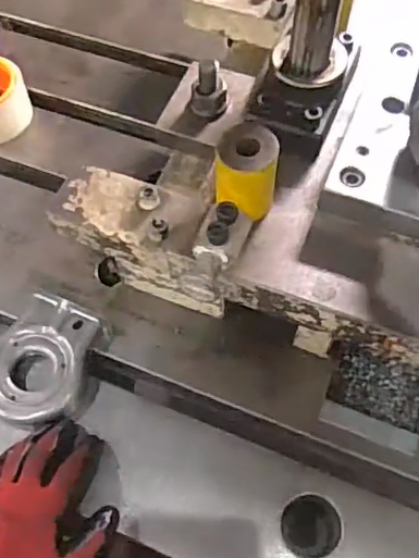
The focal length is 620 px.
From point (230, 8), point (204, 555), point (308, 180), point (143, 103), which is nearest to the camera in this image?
point (204, 555)

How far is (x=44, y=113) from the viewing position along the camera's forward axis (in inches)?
29.93

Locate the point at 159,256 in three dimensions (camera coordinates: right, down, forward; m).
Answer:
(-0.045, -0.020, 0.553)

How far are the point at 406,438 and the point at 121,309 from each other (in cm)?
29.0

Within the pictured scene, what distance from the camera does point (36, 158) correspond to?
2.339 ft

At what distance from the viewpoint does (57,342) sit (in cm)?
57.6

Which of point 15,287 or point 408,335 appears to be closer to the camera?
point 408,335

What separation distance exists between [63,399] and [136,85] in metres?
0.41

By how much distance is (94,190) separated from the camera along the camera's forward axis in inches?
22.96

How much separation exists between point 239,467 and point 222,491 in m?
0.03

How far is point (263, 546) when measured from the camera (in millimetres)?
511

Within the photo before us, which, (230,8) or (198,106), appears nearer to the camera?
(198,106)

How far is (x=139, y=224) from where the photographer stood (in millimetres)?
564

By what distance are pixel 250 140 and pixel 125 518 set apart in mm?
333

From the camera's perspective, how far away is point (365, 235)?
0.53 m

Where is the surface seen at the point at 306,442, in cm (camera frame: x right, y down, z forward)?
(8.5, 14.5, 54.8)

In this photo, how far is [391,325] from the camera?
1.706ft

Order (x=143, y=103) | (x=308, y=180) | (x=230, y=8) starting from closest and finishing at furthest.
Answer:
(x=308, y=180) < (x=230, y=8) < (x=143, y=103)

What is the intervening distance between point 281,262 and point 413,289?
112mm

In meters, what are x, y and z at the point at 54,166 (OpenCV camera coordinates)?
(-0.175, -0.126, 0.697)

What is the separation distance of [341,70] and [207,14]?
0.24 meters

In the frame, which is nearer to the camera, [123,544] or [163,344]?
[123,544]

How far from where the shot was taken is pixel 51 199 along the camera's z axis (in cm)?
64.5
